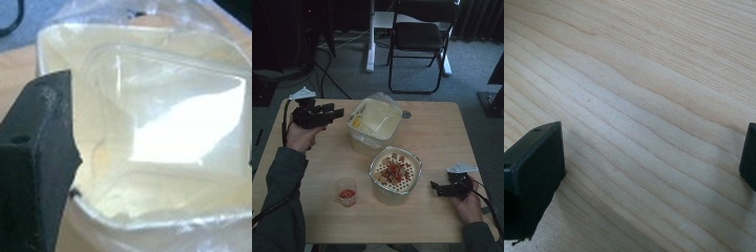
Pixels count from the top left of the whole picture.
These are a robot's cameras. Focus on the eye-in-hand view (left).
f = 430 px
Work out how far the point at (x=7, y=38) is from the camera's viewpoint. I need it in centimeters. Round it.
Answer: Maybe 140 centimeters.
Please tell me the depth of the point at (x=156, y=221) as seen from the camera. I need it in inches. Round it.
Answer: Its depth is about 8 inches.
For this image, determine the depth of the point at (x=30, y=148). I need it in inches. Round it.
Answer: Its depth is about 3 inches.
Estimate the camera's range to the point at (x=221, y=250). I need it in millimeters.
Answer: That's 222 millimeters.
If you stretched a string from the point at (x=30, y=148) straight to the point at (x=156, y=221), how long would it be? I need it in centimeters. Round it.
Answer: Looks like 13 centimeters.
